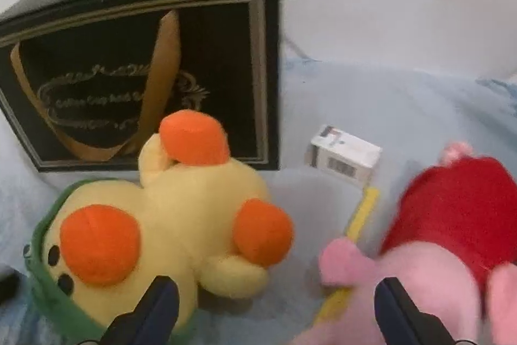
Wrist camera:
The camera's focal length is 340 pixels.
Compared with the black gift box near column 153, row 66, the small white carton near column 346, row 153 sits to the right in the photo.
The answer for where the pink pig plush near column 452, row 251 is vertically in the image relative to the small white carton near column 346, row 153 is down.
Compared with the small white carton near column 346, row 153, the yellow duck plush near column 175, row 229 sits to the left in the photo.
